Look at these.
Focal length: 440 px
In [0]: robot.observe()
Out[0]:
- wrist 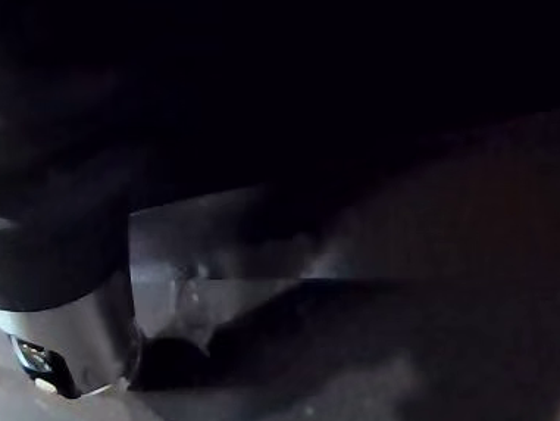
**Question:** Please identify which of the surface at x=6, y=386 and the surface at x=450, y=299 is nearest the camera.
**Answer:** The surface at x=450, y=299.

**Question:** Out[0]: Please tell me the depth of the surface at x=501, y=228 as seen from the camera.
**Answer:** Estimated at 0.068 m.

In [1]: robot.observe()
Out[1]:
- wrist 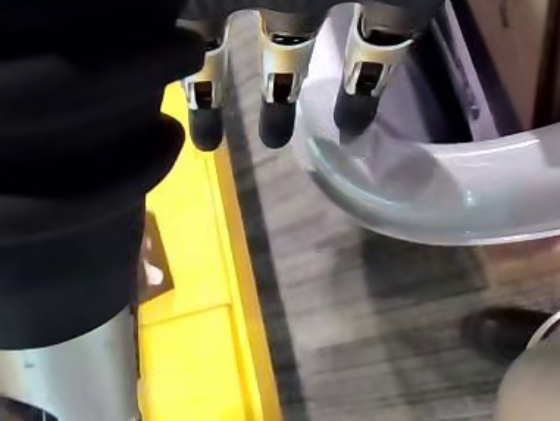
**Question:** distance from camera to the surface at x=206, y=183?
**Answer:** Its depth is about 0.532 m.

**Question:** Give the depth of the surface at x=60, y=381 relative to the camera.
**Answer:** Close to 0.064 m.

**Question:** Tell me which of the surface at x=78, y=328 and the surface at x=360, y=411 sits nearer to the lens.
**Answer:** The surface at x=78, y=328 is nearer.

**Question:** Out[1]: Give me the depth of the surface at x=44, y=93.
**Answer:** Looks like 0.045 m.

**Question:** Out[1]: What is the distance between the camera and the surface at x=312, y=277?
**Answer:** It's about 0.677 m away.

